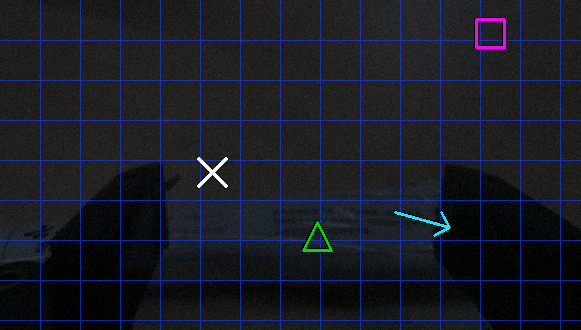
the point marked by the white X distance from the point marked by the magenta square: 16.8 cm
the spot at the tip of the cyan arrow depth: 9.4 cm
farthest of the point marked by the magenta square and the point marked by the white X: the point marked by the magenta square
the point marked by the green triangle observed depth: 13.1 cm
